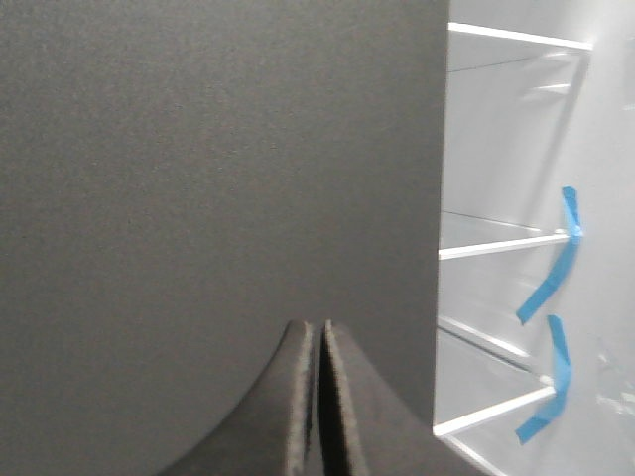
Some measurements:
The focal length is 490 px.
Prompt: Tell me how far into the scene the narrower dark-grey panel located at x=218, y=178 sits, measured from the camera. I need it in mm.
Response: Roughly 333 millimeters

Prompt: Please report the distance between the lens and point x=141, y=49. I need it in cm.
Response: Roughly 30.3 centimeters

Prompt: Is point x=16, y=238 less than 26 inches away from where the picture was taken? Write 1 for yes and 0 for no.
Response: 1

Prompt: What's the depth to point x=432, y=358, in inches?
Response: Roughly 18.1 inches

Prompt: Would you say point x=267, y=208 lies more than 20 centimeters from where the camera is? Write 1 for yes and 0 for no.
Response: 1

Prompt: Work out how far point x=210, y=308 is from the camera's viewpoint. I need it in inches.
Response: Roughly 13.5 inches

